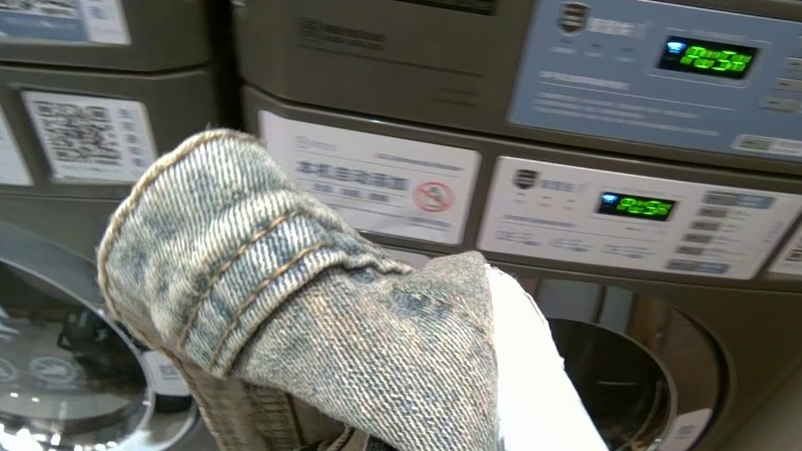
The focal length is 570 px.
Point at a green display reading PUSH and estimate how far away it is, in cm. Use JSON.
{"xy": [695, 57], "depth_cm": 41.9}
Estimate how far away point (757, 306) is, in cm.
61.7
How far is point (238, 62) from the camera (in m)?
0.479
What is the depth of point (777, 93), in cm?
43.6
